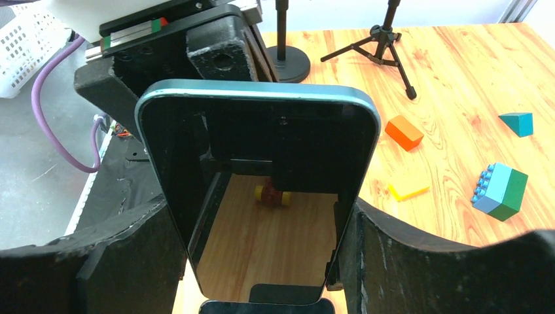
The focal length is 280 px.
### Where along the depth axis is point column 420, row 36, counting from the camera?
608 mm

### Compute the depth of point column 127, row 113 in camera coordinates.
124 mm

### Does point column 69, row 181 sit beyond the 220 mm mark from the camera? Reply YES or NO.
YES

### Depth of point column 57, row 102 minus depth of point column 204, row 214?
399 mm

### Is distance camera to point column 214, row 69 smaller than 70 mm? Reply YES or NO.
NO

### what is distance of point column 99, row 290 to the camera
70 mm

